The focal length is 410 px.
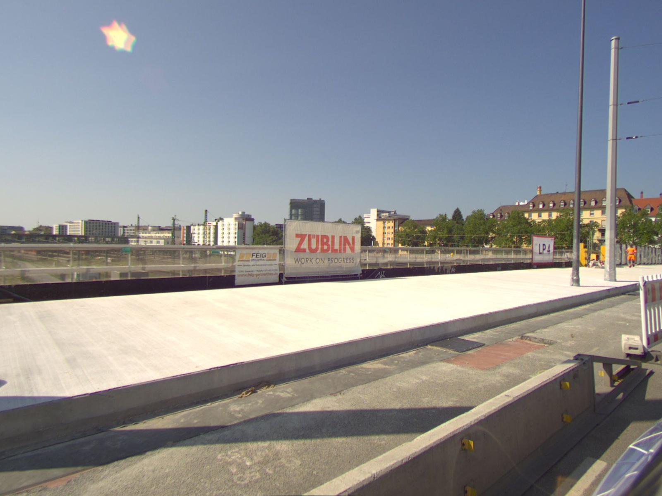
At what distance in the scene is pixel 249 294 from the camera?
30.7 ft

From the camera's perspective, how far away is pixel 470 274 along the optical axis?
55.8 ft

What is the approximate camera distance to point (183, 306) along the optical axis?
302 inches

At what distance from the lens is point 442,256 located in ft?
60.6

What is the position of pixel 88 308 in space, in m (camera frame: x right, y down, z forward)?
(-4.29, 1.03, 7.08)

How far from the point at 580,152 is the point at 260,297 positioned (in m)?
12.3

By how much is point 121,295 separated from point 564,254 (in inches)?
1112

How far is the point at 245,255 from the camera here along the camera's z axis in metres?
11.6

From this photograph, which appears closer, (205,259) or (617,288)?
(205,259)

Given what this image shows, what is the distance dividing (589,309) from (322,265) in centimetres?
739

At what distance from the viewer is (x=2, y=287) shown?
780 centimetres

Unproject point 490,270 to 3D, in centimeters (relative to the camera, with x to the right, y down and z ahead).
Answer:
(744, 101, 1959)

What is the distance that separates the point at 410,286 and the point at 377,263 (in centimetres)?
339

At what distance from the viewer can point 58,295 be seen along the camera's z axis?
8464 mm

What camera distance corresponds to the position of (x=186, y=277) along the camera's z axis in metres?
10.4

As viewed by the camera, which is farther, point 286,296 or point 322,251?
point 322,251

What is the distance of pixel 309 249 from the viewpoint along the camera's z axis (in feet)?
42.7

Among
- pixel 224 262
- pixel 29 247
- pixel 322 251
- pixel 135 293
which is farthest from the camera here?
pixel 322 251

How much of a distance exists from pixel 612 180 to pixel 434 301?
1263cm

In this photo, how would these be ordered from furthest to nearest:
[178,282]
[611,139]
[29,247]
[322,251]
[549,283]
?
[611,139], [549,283], [322,251], [178,282], [29,247]

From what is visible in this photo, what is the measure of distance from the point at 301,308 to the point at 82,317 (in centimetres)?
372

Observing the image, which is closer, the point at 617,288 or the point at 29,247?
the point at 29,247

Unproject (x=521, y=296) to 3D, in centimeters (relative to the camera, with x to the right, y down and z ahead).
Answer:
(481, 118, 1063)
